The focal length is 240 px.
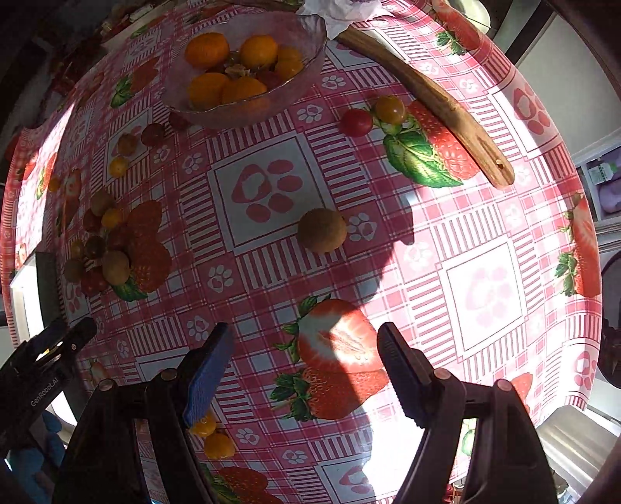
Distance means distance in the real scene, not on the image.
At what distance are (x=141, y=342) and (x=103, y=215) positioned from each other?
11.5 cm

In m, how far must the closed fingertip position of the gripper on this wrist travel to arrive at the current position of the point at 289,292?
0.029

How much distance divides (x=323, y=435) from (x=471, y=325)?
0.436 feet

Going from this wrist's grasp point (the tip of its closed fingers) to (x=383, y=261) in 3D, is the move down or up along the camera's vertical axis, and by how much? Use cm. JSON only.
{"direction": "up", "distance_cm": 3.8}

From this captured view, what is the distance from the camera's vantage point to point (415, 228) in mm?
142

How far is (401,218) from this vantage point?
0.471ft

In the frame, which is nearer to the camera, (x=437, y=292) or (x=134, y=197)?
(x=437, y=292)

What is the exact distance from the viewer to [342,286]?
5.72 inches

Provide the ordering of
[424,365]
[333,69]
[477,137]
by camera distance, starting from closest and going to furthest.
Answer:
[424,365], [477,137], [333,69]

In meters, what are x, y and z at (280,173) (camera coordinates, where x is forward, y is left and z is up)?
(0.153, 0.017, 0.061)

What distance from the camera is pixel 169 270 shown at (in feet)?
0.518

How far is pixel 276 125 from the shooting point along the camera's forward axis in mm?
155

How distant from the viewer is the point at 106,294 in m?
0.165

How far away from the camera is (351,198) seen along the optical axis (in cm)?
14.7

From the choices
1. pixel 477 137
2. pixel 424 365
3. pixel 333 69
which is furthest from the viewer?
pixel 333 69

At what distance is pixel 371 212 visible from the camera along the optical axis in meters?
0.145

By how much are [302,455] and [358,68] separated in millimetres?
322

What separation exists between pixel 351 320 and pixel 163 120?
237 mm

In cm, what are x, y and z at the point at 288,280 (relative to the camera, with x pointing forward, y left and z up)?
(14.9, 1.0, -1.0)

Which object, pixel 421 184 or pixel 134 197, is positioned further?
pixel 134 197

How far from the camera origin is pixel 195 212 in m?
0.158

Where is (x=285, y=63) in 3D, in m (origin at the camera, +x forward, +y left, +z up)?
(0.136, 0.015, 0.156)

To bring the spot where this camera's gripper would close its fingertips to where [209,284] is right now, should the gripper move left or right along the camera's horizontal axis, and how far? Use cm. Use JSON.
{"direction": "left", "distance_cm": 6.6}

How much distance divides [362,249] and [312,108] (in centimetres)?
11.3

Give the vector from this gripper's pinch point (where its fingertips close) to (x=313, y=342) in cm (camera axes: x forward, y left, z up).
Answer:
(1.6, -0.4, -1.3)

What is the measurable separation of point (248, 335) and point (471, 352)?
6.28 inches

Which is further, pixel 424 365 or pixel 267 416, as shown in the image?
pixel 267 416
